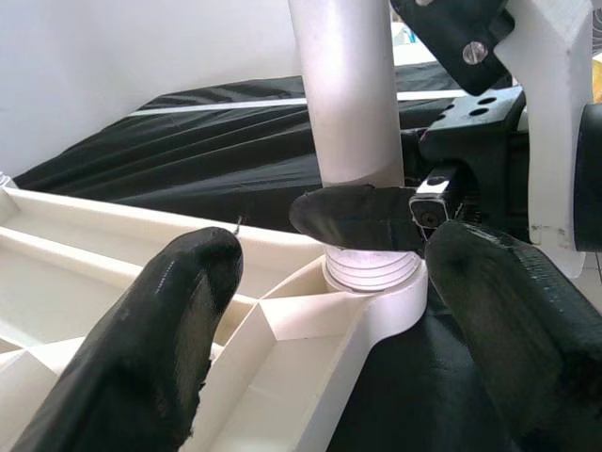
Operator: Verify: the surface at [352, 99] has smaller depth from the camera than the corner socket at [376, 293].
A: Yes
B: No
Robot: A
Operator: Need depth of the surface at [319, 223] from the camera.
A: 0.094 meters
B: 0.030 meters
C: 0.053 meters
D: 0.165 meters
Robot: D
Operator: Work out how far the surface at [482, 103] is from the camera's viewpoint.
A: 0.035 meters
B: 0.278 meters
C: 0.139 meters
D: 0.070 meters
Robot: C
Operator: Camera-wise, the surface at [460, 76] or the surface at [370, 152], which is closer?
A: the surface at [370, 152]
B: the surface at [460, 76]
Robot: B
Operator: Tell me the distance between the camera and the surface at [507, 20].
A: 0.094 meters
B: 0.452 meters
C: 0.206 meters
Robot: A
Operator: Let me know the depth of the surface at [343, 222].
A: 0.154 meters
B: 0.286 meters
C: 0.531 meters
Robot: A
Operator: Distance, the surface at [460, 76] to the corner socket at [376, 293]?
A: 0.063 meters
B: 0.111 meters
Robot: B
